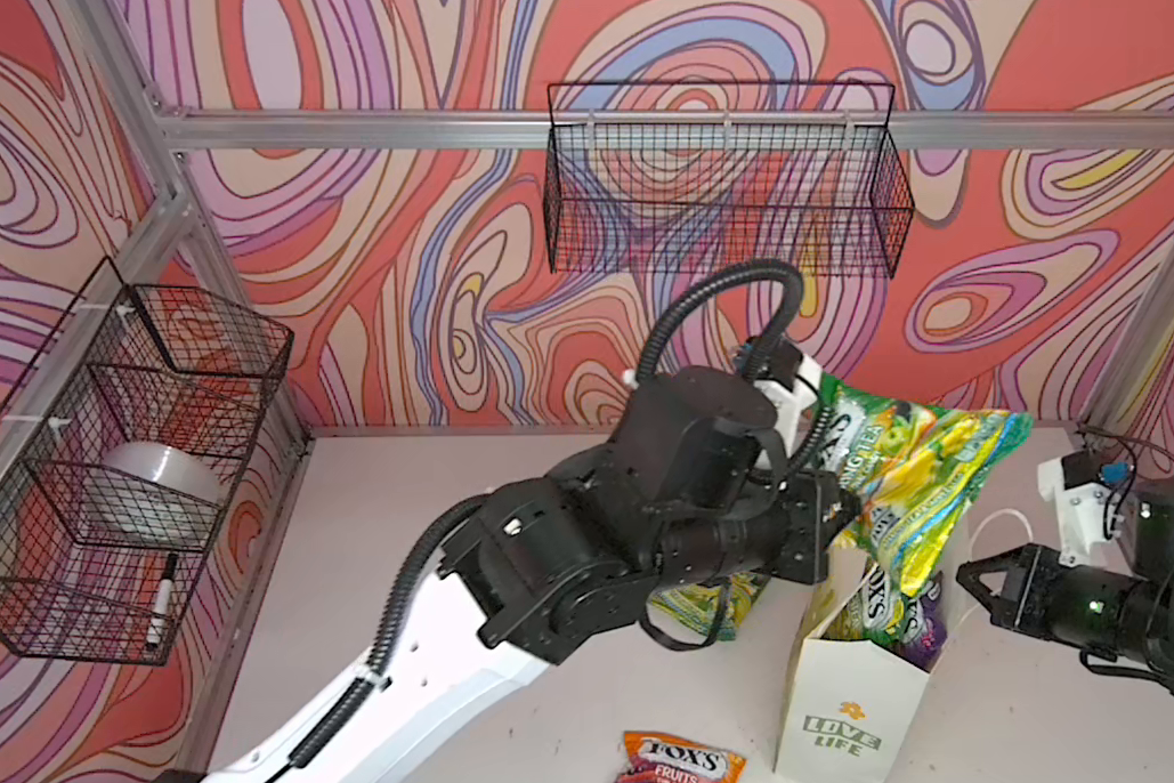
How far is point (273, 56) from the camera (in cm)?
87.4
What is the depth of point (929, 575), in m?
0.525
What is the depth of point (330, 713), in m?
0.391
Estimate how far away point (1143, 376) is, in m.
1.173
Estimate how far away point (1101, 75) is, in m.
0.915
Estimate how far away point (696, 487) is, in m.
0.422
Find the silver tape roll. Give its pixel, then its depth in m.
(170, 465), 0.750 m
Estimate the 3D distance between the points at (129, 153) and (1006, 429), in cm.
93.2
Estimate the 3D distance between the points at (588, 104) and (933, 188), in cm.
42.3
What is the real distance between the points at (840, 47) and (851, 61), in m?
0.020
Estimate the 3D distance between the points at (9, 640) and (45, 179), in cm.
42.1
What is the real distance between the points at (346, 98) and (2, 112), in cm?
31.5
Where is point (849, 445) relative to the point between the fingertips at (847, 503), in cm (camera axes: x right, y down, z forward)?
-0.3, -4.0, -2.0
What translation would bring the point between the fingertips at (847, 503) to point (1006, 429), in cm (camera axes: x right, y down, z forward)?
8.7, -4.6, -6.4
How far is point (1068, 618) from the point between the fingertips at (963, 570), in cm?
12.2
